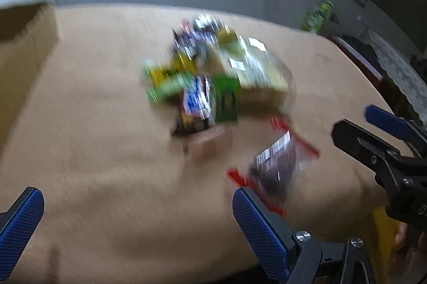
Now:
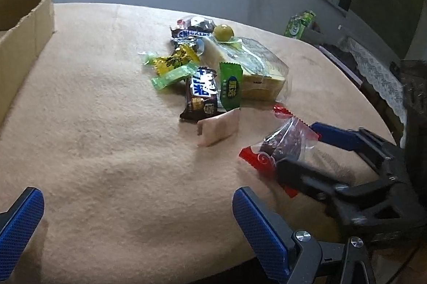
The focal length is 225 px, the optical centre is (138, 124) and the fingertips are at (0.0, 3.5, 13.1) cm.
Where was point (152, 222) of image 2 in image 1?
[132, 239]
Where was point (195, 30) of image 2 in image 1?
[199, 32]
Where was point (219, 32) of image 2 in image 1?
[223, 38]
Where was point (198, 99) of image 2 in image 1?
[188, 117]
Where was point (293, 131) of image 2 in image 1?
[284, 150]
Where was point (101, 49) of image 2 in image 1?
[102, 58]
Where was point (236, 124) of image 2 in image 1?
[228, 141]
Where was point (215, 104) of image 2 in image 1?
[206, 121]
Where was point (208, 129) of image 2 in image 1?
[195, 149]
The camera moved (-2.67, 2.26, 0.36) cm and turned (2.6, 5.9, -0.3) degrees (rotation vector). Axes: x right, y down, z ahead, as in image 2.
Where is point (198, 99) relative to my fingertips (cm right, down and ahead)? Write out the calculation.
Match in image 1: (188, 117)
Lens distortion: small
With the camera's turn undone = (188, 117) rotated by (-2.6, -5.9, 0.3) degrees = (164, 127)
Shift in x = 164 − 198 = -34 px
Pixels from centre = 164 − 138 = 26 px
Depth = (focal length × move right − pixels from centre × move ahead) / shift = (225 × (-2.67) − 26 × 0.36) / (-34) = (-600.75 − 9.36) / (-34) = -610.11 / (-34) = 17.9 cm
Right of the camera = (x − centre x) × depth / focal length = (198 − 138) × 17.9 / 225 = 4.8 cm
Down from the camera = (y − centre y) × depth / focal length = (99 − 124) × 17.9 / 225 = -2.0 cm
Offset = (right, down, depth) − fingertips = (4.8, -2.0, 17.9) − (0.0, 3.5, 13.1) = (4.8, -5.5, 4.8) cm
Is that point where the fingertips would close? no
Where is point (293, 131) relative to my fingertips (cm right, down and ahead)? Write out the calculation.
Match in image 1: (284, 150)
Lens distortion: too large to triangulate
Depth ≈ 14.5 cm
Right of the camera ≈ 12.0 cm
Down from the camera ≈ 0.5 cm
Offset = (right, down, depth) − fingertips = (12.0, 0.5, 14.5) − (0.0, 3.5, 13.1) = (12.0, -3.0, 1.4) cm
Is that point where the fingertips would close? no
